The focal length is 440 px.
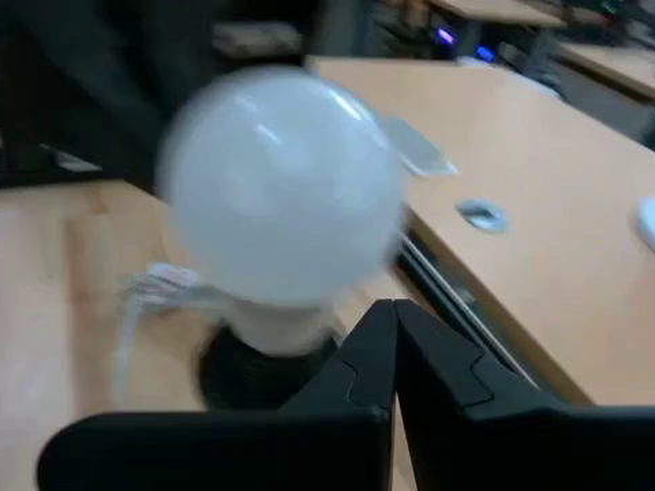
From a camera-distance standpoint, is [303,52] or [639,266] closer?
[303,52]

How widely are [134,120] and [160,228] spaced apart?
1.245 ft

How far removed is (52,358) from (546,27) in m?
3.099

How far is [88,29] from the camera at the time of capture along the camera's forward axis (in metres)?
0.137

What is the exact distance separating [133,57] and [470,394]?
0.457ft

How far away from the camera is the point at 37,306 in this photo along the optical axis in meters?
0.401

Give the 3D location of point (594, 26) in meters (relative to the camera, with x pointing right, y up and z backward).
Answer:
(1.862, 1.529, -2.954)

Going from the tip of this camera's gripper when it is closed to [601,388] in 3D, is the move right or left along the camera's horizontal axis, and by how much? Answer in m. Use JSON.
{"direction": "right", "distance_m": 0.243}

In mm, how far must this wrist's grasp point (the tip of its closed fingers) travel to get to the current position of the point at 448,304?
366

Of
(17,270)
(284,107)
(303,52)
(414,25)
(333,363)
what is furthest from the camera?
(414,25)

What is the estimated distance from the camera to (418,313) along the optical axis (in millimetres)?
97

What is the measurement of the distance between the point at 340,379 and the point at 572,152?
94.8 cm

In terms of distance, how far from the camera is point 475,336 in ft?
1.405

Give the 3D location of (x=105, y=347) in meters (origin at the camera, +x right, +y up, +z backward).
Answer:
(-0.180, -0.083, -0.378)

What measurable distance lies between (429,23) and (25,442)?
3655mm

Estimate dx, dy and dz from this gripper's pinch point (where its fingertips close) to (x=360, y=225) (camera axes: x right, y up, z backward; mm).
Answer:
(-9, 24, -19)

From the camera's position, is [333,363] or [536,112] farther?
[536,112]

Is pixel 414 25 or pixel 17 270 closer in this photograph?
pixel 17 270

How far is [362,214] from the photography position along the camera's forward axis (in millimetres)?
126

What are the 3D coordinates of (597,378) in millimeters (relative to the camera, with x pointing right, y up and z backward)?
(263, -130, -415)

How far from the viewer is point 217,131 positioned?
12.8 centimetres

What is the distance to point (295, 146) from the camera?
0.408 feet

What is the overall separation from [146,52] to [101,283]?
1.112 ft

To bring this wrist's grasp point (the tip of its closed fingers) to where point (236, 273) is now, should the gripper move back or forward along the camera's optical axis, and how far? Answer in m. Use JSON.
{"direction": "forward", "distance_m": 0.027}

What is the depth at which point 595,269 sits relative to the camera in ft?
1.820

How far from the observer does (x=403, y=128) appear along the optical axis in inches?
29.46

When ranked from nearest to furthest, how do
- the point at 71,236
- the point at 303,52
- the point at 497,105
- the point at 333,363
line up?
1. the point at 333,363
2. the point at 303,52
3. the point at 71,236
4. the point at 497,105
